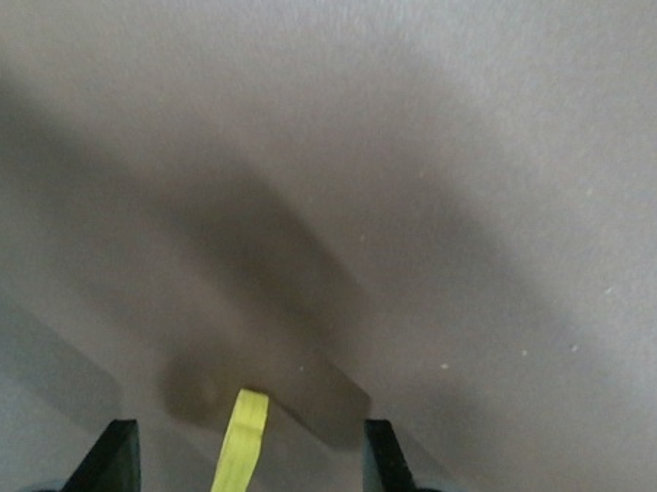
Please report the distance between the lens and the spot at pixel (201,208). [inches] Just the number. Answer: 5.4
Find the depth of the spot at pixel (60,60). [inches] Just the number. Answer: 4.9
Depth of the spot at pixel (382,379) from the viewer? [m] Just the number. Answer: 0.153
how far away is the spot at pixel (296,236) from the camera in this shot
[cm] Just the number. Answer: 14.0
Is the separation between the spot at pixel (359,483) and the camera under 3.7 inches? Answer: no
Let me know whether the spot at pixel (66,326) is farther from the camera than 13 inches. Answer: no
